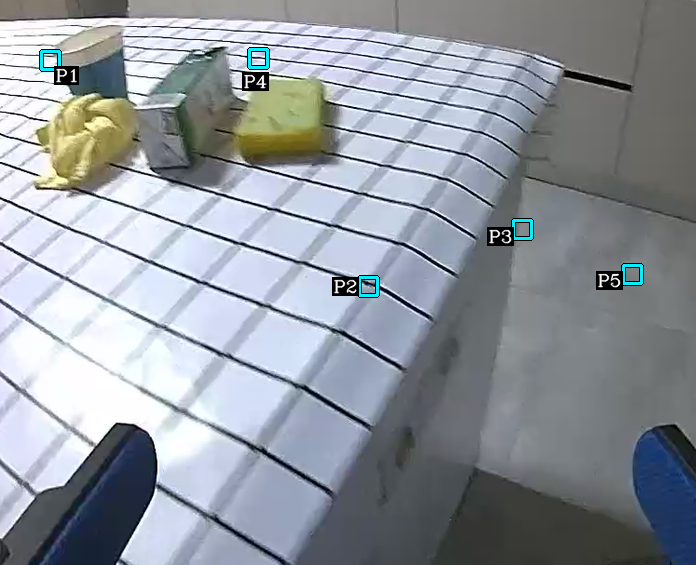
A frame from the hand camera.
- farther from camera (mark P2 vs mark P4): mark P4
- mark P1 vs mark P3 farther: mark P3
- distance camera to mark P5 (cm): 150
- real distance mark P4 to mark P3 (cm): 126
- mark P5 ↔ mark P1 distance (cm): 151
